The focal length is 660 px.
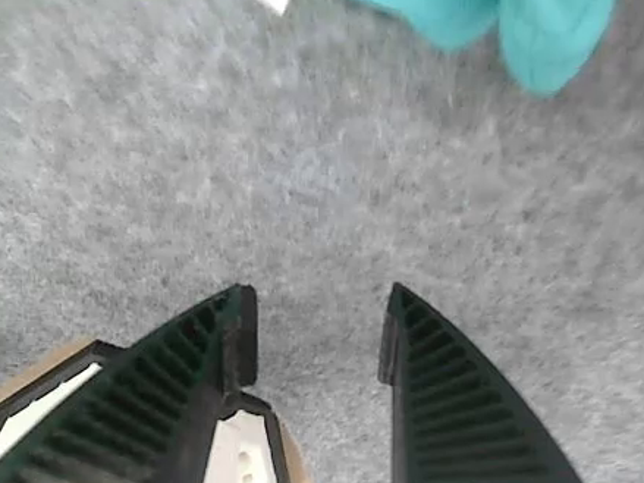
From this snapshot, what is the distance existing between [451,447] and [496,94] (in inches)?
4.76

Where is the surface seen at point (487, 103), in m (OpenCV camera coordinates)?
(0.047, -0.039, 0.188)

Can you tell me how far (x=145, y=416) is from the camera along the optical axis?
96 mm

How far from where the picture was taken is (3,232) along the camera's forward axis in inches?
8.26

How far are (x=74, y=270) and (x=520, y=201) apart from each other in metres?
0.145

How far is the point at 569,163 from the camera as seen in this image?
7.80 inches

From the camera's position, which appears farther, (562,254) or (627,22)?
(562,254)

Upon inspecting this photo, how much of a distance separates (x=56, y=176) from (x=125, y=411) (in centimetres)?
12.4

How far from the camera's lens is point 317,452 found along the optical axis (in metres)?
0.259

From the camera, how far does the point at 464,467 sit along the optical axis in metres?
0.089

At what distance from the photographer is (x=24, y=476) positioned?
0.083 metres

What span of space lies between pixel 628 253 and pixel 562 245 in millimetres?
21

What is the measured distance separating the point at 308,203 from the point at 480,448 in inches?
4.78

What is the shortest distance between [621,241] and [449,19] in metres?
0.098

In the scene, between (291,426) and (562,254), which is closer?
(562,254)

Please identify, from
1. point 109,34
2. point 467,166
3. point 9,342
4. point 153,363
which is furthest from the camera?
point 9,342

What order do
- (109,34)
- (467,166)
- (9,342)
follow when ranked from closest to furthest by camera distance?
(109,34) < (467,166) < (9,342)

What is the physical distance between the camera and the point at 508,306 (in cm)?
22.5

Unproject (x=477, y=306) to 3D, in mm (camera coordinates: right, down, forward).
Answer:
(52, 21, 224)

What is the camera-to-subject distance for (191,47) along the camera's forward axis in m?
0.179

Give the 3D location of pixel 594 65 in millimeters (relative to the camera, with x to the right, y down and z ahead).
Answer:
(75, -49, 183)

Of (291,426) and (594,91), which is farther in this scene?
(291,426)

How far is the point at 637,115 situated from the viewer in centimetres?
19.1
